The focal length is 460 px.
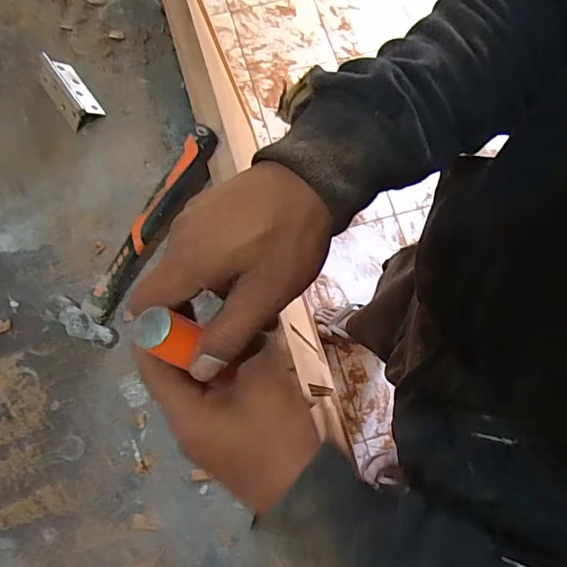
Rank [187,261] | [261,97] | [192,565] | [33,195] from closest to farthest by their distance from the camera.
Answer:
[187,261] → [192,565] → [33,195] → [261,97]

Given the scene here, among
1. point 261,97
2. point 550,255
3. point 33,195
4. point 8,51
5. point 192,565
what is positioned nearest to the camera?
point 550,255

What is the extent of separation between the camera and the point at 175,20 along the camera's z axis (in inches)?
24.85

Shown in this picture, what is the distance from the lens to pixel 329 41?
173.9cm

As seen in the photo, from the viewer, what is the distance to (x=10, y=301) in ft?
1.858

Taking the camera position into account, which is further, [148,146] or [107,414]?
[148,146]

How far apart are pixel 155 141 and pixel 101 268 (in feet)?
0.614

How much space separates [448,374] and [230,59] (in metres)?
1.683

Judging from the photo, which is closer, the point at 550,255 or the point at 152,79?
the point at 550,255

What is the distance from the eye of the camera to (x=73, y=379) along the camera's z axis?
0.539 metres

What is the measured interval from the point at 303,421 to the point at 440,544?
3.83 inches

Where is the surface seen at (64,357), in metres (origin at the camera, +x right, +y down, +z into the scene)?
(-0.258, 0.088, 0.547)

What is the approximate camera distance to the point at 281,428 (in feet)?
0.790

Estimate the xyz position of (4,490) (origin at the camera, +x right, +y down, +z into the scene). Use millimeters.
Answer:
(-304, 227, 509)

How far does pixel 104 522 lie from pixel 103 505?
0.058ft

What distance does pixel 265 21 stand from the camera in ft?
5.824

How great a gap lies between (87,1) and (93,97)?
17.1 cm

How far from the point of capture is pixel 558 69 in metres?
0.236

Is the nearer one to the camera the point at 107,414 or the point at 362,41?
the point at 107,414

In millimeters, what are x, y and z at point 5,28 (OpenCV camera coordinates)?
(-410, -377, 696)

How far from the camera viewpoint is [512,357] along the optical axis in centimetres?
30.2

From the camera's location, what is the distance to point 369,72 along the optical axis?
232mm

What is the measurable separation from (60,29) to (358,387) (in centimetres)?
106.3
